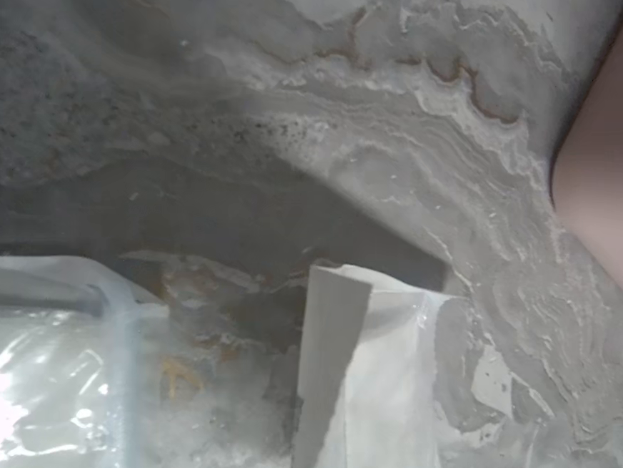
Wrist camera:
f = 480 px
Question: Find the distance between the spot at pixel (x=361, y=202) and the camera. In cm, please.
Answer: 15.8 centimetres

Question: In this picture, how far from the camera is the spot at pixel (x=372, y=444)? In cm, please.
Answer: 16.6 centimetres

Question: Depth to the spot at pixel (x=109, y=94), please. In cm, please.
Answer: 12.0 centimetres

Question: Please determine how far apart the spot at pixel (x=361, y=21) and the spot at pixel (x=541, y=149) are. In cm, please.
Answer: 9.3 centimetres

Question: For the log: distance between the spot at pixel (x=361, y=202) and the spot at pixel (x=194, y=224)? In cm, please.
Answer: 5.5 centimetres

